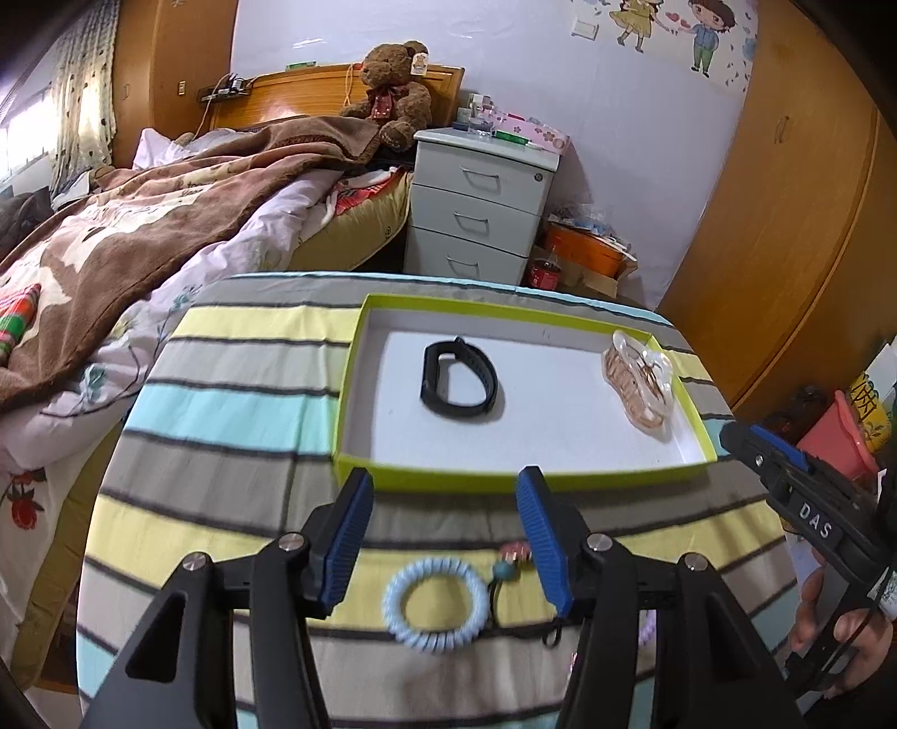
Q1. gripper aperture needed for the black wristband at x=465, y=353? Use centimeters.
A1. 5.3 centimeters.

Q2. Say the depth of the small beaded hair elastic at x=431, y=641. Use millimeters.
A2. 137 millimeters.

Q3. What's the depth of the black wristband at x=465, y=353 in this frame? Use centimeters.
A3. 26.2 centimeters.

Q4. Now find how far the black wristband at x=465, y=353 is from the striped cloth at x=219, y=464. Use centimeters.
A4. 19.3 centimeters.

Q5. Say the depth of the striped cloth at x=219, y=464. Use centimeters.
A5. 18.2 centimeters.

